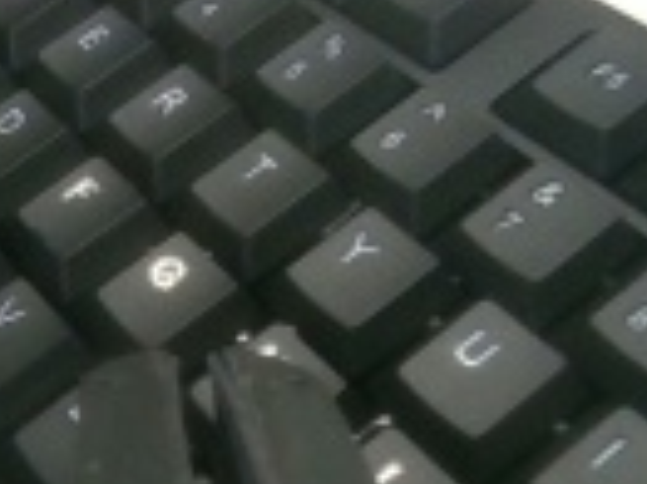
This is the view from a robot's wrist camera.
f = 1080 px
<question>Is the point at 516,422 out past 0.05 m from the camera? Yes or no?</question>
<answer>Yes</answer>
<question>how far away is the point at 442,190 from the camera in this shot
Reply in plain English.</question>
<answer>Close to 0.140 m.</answer>
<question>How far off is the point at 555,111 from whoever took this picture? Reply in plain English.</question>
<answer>Roughly 0.146 m.</answer>
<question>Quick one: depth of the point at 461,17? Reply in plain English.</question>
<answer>The point at 461,17 sits about 0.158 m away.</answer>
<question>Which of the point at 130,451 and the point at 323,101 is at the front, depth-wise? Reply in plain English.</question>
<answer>The point at 130,451 is the nearer one.</answer>
